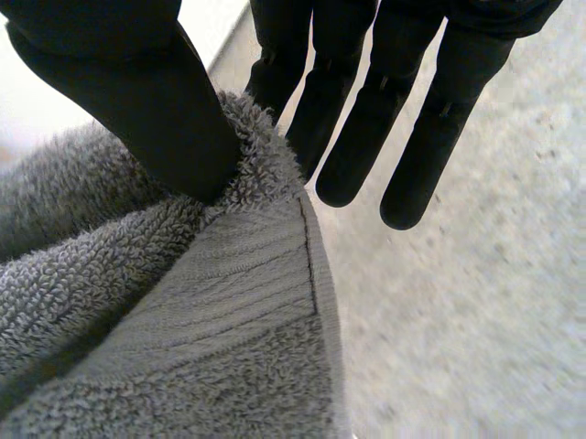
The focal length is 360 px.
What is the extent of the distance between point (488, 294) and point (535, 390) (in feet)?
0.469

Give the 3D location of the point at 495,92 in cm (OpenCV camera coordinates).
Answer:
(34.9, -21.0, 60.6)

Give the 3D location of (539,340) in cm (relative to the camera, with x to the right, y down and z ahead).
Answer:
(36.8, 18.3, 52.5)

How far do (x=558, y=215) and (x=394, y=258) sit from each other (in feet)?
0.835

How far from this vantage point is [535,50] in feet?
1.913

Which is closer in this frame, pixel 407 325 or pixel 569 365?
pixel 569 365

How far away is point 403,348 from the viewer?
2.014ft

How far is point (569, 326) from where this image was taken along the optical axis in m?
0.510

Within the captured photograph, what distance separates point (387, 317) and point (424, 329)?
0.063m

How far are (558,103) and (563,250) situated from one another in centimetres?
22.8

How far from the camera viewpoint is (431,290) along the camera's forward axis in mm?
609

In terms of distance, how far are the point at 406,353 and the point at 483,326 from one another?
0.132m

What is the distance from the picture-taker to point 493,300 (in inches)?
22.19

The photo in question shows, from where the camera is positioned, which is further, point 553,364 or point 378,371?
point 378,371

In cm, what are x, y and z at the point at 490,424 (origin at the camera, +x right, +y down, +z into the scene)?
(30.3, 31.5, 53.9)

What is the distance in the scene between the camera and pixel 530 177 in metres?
0.564

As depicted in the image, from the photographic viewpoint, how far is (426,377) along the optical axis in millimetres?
591

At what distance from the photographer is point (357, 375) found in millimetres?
641

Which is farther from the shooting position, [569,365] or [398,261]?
[398,261]

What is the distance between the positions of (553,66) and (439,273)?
0.377 metres

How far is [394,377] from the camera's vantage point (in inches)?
24.11
